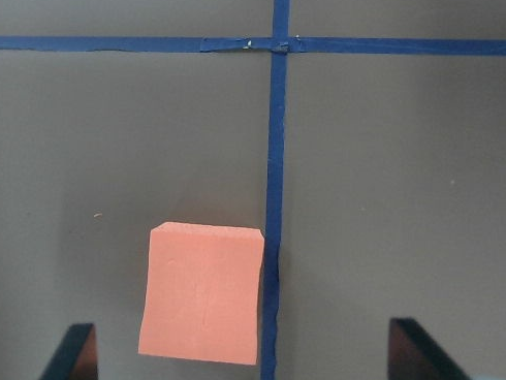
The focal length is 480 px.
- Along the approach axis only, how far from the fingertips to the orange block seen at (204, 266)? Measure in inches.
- 3.1 in
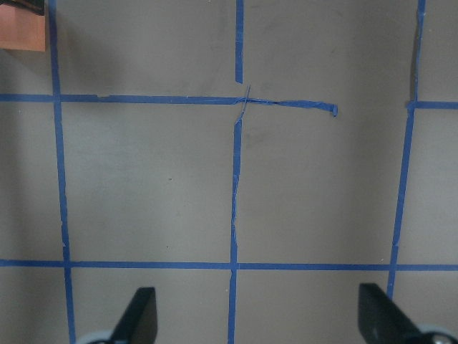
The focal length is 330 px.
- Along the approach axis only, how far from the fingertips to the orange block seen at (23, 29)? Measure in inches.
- 10.1 in
